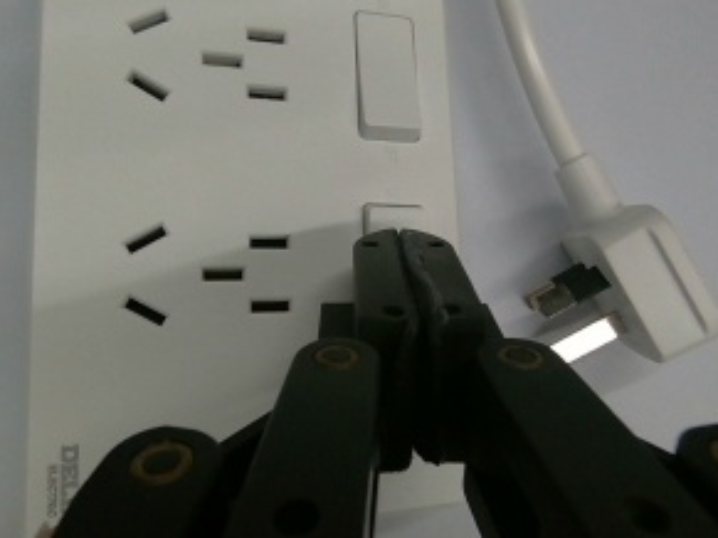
Point column 477, row 6 nearer to the lens than point column 220, row 299? Yes or no?
Answer:
no
Point column 467, row 531 nearer to the lens than point column 57, row 270? Yes or no?
Answer:
no
Point column 534, row 67 nearer to the lens than point column 277, row 57? Yes or no?
Answer:
no
Distance between point column 57, row 270 and point column 277, row 57 please
Round it. Say it as you would aloud.
Answer:
six centimetres
Give the depth of point column 482, row 156 relative to the camera. Round it. Say it as you would aloud.
Answer:
fifteen centimetres
Estimate how far point column 220, row 299 lies from point column 467, row 531 in the physical scene. Round it. Say it as you would aloud.
Answer:
nine centimetres
